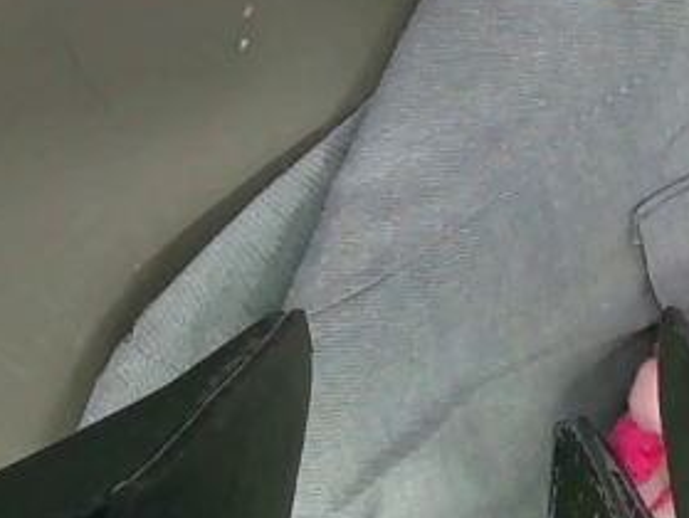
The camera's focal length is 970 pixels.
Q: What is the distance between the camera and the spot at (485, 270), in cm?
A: I'd say 20.0 centimetres.
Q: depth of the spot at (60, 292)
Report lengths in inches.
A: Somewhere near 7.5 inches.
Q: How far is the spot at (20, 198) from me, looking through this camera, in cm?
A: That's 18.3 centimetres.
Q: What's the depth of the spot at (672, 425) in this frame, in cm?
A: Roughly 13.0 centimetres from the viewpoint.
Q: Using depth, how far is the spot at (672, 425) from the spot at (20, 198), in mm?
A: Just about 121 millimetres.
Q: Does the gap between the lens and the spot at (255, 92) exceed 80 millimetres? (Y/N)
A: Y
